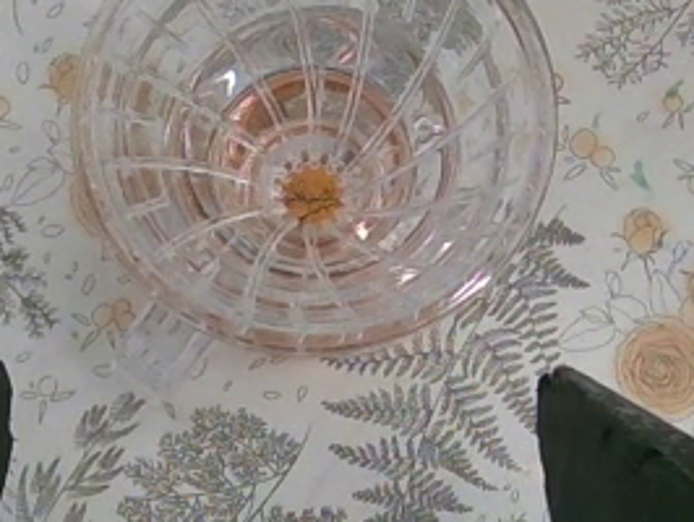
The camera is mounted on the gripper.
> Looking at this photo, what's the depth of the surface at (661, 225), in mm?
435 mm
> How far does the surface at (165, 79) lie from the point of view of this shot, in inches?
9.5 in
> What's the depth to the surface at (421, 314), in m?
0.231 m
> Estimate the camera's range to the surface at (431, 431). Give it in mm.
418 mm
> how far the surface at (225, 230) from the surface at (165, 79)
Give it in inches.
1.6 in
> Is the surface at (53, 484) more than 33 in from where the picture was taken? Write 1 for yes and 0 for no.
0
